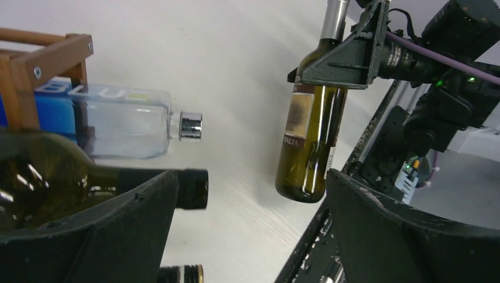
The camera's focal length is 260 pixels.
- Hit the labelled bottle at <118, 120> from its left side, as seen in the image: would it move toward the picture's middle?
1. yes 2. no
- 1
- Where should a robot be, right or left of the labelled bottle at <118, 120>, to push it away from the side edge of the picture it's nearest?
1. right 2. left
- 2
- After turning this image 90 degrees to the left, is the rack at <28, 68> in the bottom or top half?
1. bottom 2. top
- 1
